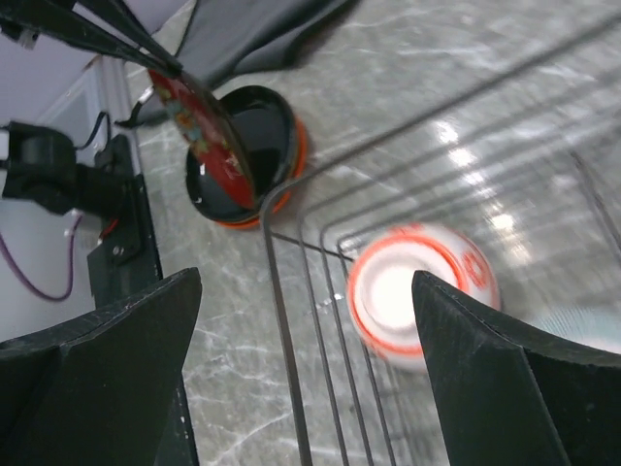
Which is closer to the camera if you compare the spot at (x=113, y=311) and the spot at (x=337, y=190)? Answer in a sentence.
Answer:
The spot at (x=113, y=311) is nearer.
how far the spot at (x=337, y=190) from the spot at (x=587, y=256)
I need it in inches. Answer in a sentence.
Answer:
I'd say 8.4 inches.
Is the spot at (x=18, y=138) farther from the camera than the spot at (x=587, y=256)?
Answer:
yes
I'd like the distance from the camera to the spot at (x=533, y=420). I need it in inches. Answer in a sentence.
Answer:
The depth is 2.5 inches.
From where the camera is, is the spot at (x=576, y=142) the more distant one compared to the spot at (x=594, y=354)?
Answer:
yes
